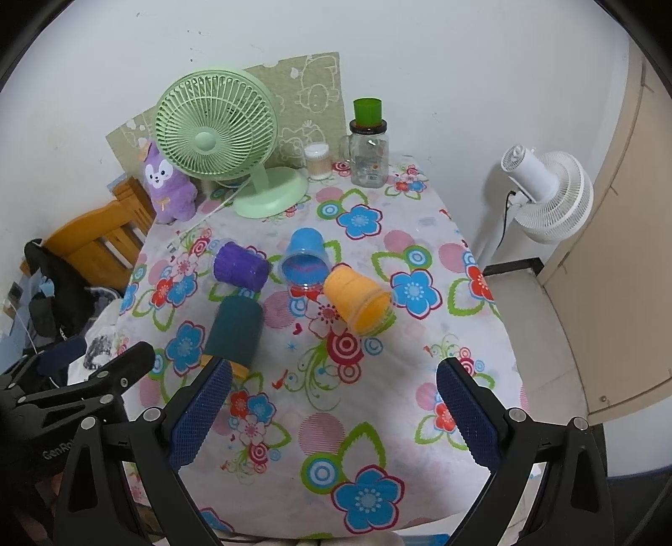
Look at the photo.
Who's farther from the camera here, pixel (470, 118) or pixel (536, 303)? Pixel (536, 303)
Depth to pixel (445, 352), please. 32.0 centimetres
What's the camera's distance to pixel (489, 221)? 84.1 centimetres
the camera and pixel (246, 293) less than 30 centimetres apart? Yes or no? No
